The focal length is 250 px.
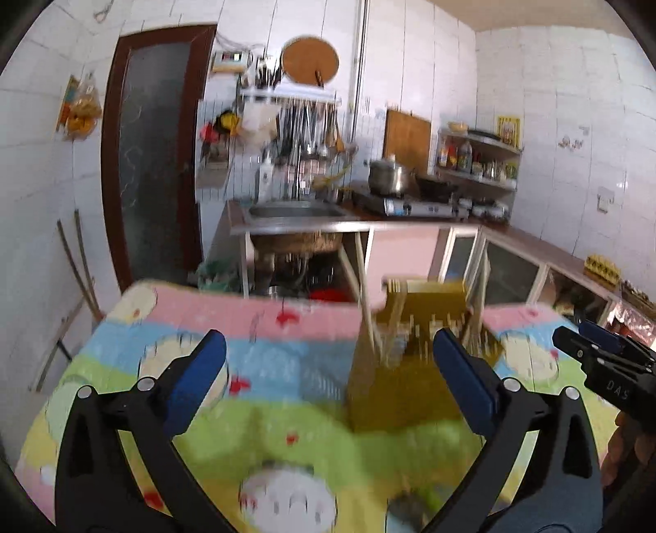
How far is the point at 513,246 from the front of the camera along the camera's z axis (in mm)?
1240

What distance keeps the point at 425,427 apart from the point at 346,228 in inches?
35.20

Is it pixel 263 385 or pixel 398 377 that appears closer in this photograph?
pixel 398 377

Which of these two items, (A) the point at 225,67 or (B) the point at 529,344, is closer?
(B) the point at 529,344

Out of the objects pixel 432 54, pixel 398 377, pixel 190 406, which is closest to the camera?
pixel 190 406

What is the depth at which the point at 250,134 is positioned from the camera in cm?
113.4

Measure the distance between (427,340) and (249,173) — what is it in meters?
1.347

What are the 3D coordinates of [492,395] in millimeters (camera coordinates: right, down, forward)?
(53, 43, 61)

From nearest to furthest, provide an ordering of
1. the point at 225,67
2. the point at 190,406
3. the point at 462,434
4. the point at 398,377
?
the point at 190,406
the point at 398,377
the point at 462,434
the point at 225,67

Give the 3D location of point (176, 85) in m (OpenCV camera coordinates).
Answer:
(-0.836, -0.975, 0.961)

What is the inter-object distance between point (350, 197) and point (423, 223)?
484mm

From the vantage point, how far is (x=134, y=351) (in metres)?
0.279

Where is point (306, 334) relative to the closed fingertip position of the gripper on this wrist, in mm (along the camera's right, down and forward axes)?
(-34, 81, 257)

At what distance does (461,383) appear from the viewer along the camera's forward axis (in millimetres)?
78

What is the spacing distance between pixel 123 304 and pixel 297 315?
13.55 inches

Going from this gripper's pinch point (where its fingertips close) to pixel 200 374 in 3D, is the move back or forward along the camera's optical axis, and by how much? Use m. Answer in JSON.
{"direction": "back", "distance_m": 0.048}

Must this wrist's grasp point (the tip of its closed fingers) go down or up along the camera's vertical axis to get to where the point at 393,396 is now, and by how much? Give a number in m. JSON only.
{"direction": "down", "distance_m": 0.093}

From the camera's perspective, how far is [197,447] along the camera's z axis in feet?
0.619

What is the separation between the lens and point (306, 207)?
1.304 metres

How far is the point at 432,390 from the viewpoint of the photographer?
21.4cm

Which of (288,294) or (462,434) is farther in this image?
(288,294)

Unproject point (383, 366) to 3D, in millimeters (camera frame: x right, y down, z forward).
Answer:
(45, 86, 192)

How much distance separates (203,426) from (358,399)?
17.8 cm

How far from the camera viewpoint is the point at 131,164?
40.98 inches

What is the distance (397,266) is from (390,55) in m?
1.490

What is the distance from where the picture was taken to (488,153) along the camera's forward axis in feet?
5.416

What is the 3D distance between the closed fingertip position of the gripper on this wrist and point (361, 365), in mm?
136
